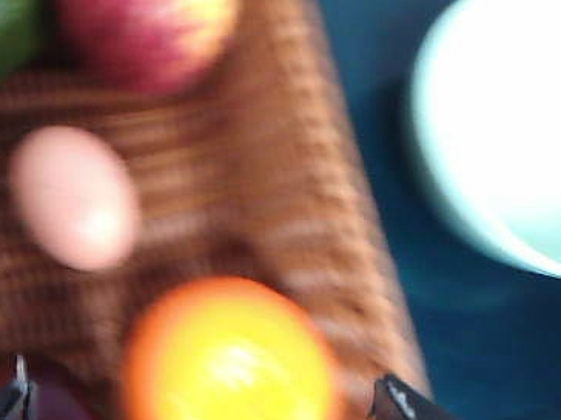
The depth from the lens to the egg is 265 mm.
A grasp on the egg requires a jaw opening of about 45 mm.
